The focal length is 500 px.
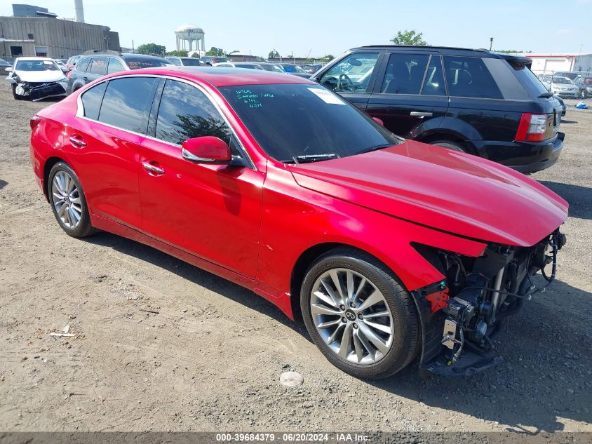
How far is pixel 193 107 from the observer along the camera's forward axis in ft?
12.8

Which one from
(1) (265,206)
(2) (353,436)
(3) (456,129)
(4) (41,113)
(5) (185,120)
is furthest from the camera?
(3) (456,129)

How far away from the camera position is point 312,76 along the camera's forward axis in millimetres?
8070

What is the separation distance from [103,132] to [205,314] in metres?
1.91

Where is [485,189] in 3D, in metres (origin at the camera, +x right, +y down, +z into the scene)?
(1.22, -0.21, 3.23)

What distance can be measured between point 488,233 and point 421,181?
0.66 metres

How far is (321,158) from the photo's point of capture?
11.7ft

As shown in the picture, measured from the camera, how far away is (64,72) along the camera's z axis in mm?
22147

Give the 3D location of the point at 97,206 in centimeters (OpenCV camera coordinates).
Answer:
(-184, -14, 467)

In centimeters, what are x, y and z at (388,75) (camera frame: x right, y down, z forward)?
(130, -206, 707)

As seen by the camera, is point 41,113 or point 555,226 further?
point 41,113

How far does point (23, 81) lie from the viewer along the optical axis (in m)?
18.5

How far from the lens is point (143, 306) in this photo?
392 cm

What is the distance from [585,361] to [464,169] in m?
1.52

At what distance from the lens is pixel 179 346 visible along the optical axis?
11.2 feet

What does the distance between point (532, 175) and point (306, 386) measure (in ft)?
24.2

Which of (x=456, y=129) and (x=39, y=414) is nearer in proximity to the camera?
(x=39, y=414)

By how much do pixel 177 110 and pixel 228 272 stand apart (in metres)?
1.37

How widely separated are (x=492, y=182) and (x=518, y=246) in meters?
0.82

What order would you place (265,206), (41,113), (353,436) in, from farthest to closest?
(41,113) → (265,206) → (353,436)

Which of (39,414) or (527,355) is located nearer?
(39,414)

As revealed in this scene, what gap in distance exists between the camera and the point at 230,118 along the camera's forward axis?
11.9 ft

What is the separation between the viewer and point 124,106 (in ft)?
14.5
